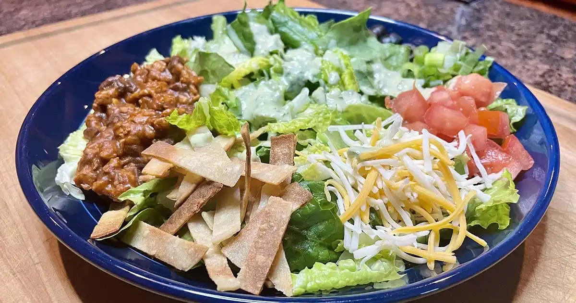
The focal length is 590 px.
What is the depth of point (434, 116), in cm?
34.7
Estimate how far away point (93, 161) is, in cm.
31.7
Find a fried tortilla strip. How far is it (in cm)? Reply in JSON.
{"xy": [264, 244], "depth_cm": 26.6}
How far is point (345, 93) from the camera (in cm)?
39.2
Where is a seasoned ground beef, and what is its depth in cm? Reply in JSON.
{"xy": [133, 123], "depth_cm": 32.5}
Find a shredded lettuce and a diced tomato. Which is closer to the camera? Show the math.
Shredded lettuce: at (345, 274), depth ≈ 26.8 cm
Diced tomato: at (445, 120), depth ≈ 34.2 cm
Comparison: 26.8 < 34.2
Answer: shredded lettuce
